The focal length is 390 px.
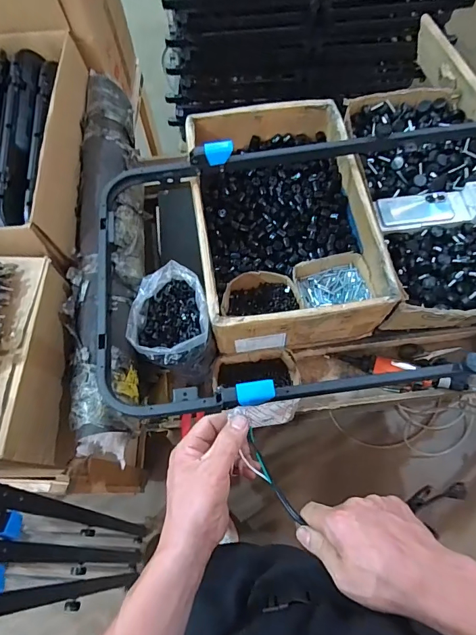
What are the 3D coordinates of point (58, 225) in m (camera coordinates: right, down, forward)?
(-0.348, -0.177, 0.759)

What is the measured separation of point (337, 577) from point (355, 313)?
0.450 metres

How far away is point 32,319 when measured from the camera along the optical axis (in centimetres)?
64.2

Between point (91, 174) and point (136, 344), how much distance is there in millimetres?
389

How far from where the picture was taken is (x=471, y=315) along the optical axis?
2.367ft

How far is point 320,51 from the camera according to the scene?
158.6 cm

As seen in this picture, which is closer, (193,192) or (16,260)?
(16,260)

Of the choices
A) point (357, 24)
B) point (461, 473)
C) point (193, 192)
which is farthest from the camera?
point (357, 24)

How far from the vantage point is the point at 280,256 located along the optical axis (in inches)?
35.45

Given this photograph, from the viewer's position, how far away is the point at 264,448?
143.1cm

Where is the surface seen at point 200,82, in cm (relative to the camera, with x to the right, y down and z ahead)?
(-15.4, -96.3, 161.2)

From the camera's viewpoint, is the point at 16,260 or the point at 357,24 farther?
the point at 357,24

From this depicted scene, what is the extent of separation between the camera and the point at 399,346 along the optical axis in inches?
34.11

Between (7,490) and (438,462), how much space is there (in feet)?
4.661

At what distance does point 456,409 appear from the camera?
1463mm

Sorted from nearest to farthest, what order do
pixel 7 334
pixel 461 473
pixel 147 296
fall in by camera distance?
1. pixel 7 334
2. pixel 147 296
3. pixel 461 473

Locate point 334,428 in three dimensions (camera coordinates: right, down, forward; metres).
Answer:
(0.351, 0.403, 1.430)

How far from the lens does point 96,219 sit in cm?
74.4

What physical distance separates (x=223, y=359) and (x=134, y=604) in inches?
19.98

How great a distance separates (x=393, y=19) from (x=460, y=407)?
1.583 m

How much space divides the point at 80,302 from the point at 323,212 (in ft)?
1.856

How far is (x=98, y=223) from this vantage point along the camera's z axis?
736 millimetres

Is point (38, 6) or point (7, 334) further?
point (38, 6)
